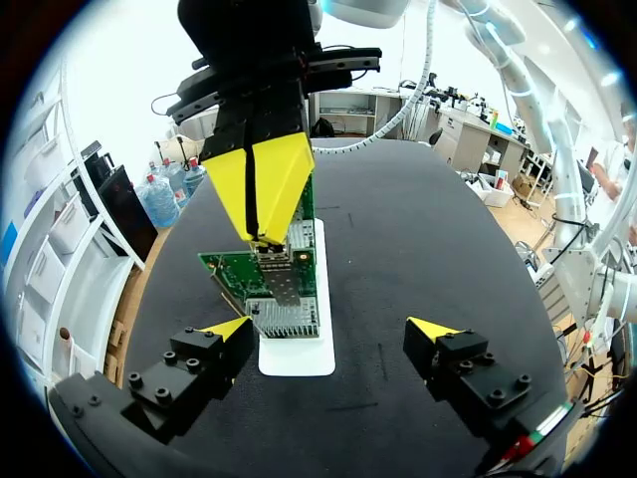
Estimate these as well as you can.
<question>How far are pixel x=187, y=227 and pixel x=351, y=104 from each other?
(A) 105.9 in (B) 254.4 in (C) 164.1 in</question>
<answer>A</answer>
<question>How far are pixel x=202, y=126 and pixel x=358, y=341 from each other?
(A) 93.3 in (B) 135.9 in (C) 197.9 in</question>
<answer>B</answer>
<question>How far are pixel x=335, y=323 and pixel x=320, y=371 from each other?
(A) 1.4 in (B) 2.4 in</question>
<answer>B</answer>
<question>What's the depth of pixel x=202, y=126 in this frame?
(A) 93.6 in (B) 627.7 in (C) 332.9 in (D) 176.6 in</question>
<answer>A</answer>
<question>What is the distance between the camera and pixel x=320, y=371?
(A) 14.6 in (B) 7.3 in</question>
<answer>B</answer>
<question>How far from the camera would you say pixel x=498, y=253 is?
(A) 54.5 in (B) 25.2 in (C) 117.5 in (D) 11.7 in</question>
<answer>D</answer>
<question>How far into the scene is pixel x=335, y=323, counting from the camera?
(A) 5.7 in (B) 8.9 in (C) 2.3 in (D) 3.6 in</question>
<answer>B</answer>
